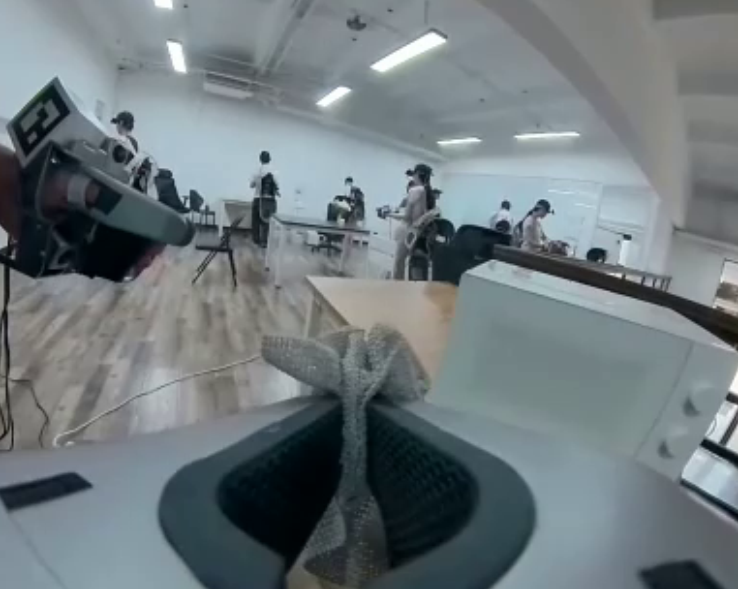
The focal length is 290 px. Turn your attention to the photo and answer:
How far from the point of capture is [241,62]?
153.48 inches

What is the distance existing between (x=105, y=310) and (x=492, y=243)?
2.76m

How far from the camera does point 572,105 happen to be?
3794 mm

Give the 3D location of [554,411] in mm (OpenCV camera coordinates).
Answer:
(283, 187, 402)

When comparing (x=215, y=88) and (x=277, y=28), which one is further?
(x=215, y=88)

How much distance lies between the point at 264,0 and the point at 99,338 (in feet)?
13.07

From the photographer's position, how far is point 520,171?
518.9 cm

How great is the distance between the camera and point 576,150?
170.73 inches

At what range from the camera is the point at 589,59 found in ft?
3.70

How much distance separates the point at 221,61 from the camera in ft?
12.55

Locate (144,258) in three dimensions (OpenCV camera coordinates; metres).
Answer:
(-0.176, -0.023, 0.194)

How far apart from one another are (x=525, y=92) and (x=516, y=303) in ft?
18.26

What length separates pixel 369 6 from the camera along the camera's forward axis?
2.54 meters

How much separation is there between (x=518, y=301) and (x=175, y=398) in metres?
1.61

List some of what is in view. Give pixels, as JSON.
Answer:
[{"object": "grey mesh cloth", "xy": [351, 376]}]

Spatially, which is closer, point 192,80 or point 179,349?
point 179,349

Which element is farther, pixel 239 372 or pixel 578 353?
pixel 239 372

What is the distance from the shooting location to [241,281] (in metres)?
3.10
